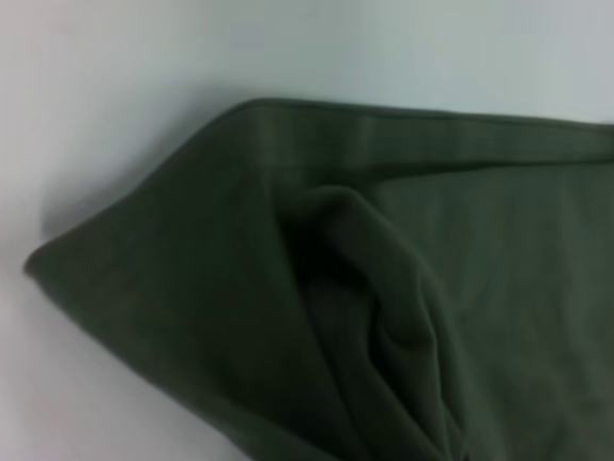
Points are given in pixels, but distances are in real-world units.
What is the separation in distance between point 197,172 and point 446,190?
122 millimetres

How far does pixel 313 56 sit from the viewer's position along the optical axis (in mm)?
239

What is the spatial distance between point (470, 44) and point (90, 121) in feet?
0.612

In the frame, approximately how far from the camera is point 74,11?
0.182 m

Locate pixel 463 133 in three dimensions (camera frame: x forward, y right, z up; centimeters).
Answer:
(29.2, 6.9, 4.3)

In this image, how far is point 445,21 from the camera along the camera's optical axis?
28.9 cm

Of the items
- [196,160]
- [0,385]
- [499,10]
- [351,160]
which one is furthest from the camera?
[499,10]

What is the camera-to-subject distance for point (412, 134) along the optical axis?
0.271 m

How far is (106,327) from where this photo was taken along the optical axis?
0.612ft

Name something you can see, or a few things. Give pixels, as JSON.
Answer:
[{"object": "shirt", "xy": [384, 308]}]

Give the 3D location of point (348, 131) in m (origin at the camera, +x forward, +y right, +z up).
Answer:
(0.247, 0.016, 0.038)

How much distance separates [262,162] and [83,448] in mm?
103

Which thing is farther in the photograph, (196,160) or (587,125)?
(587,125)

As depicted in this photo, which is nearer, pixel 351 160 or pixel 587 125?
pixel 351 160

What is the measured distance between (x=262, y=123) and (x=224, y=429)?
3.98 inches

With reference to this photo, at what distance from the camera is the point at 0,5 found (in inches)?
6.70

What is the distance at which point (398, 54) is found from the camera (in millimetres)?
269

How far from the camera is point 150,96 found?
19.6 cm
